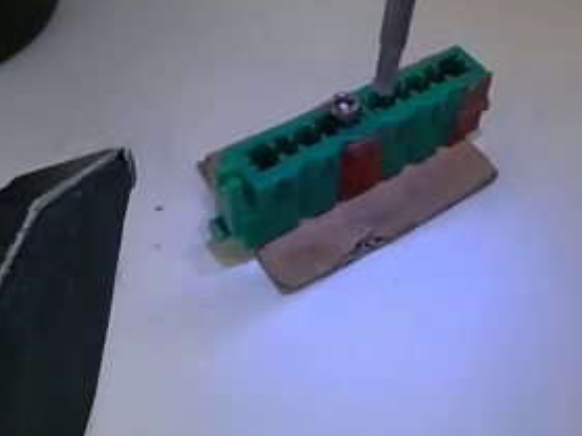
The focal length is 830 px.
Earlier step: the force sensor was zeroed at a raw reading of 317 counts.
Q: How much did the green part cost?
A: I can't tell its price from the photo.
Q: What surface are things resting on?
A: They are resting on a plain, whitish surface.
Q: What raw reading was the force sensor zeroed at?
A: 317 counts
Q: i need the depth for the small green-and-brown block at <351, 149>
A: around 12.3 cm
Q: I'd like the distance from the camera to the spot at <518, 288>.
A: around 12.8 cm
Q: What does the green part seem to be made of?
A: It seems to be made of plastic.
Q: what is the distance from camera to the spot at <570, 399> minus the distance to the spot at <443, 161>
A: around -2.0 cm
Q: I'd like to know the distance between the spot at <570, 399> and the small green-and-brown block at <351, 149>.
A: around 4.8 cm
